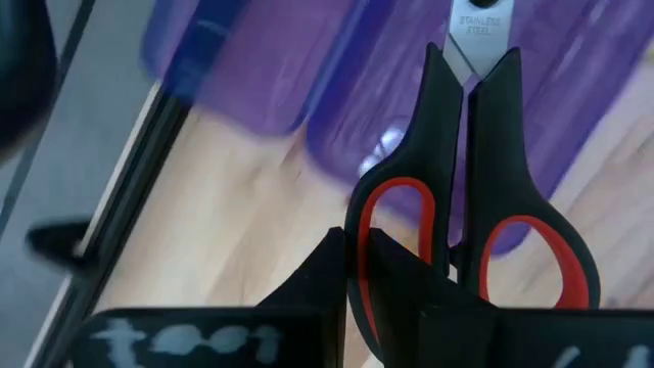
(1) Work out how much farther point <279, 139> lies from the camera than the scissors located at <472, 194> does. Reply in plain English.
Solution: Taking the scissors located at <472, 194> as the reference, point <279, 139> is farther away by 0.143 meters.
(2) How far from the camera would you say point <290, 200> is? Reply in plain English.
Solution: Relative to the camera, point <290, 200> sits at a depth of 0.245 meters.
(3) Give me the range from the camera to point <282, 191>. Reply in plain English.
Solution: From the lens, point <282, 191> is about 0.246 meters away.
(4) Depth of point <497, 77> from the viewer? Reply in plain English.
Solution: Seen from the camera, point <497, 77> lies at a depth of 0.095 meters.
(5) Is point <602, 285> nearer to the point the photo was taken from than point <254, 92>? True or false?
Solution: true
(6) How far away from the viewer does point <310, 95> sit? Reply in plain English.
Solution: Looking through the camera, point <310, 95> is about 0.229 meters away.
